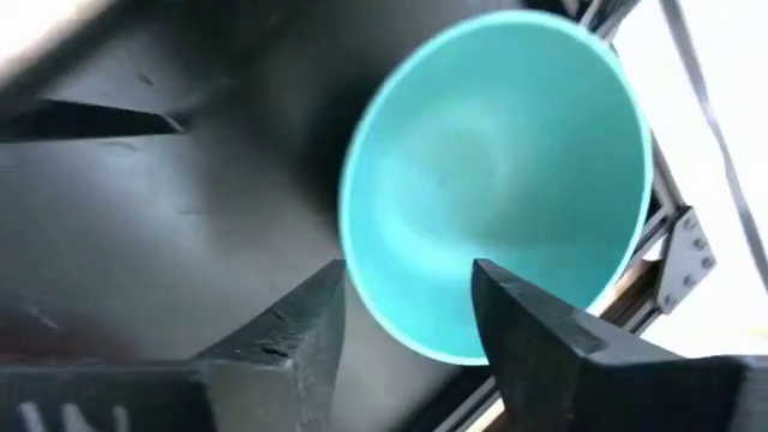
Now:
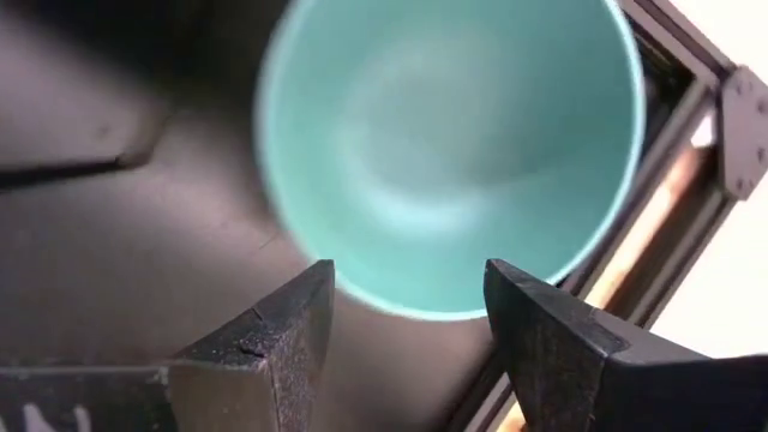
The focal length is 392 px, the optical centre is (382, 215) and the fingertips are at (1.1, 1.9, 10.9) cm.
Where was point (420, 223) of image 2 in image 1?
[426, 260]
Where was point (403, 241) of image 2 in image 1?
[412, 273]
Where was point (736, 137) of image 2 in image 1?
[674, 260]
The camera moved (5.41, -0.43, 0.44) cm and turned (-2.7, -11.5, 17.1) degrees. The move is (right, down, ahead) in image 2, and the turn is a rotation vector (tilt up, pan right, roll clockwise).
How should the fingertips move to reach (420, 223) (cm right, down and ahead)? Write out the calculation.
Match in image 1: (426, 260)
Lens distortion: small
With the camera's turn undone = (426, 260) rotated by (2.7, 11.5, -17.1) degrees = (516, 216)
Disparity in x = 516 - 420 = 96 px
Pixels from centre = 516 - 382 = 134 px
Depth = (focal length × move right - pixels from centre × move ahead) / disparity = (392 × 5.41 - 134 × 0.44) / 96 = (2120.72 - 58.96) / 96 = 2061.76 / 96 = 21.5 cm
Right of the camera = (x - centre x) × depth / focal length = (420 - 382) × 21.5 / 392 = 2.1 cm
Down from the camera = (y - centre y) × depth / focal length = (223 - 215) × 21.5 / 392 = 0.4 cm
From the fingertips = (right, down, depth) - fingertips = (2.1, 0.4, 21.5) - (1.1, 1.9, 10.9) = (1.0, -1.5, 10.6) cm
Would closing now pinch that exact spot? no
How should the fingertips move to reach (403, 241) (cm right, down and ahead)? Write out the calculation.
Match in image 1: (412, 273)
Lens distortion: small
With the camera's turn undone = (412, 273) rotated by (2.7, 11.5, -17.1) degrees = (506, 233)
Disparity in x = 506 - 403 = 103 px
Pixels from centre = 506 - 382 = 124 px
Depth = (focal length × move right - pixels from centre × move ahead) / disparity = (392 × 5.41 - 124 × 0.44) / 103 = (2120.72 - 54.56) / 103 = 2066.16 / 103 = 20.1 cm
Right of the camera = (x - centre x) × depth / focal length = (403 - 382) × 20.1 / 392 = 1.1 cm
Down from the camera = (y - centre y) × depth / focal length = (241 - 215) × 20.1 / 392 = 1.3 cm
From the fingertips = (right, down, depth) - fingertips = (1.1, 1.3, 20.1) - (1.1, 1.9, 10.9) = (0.0, -0.6, 9.2) cm
Would closing now pinch that exact spot? no
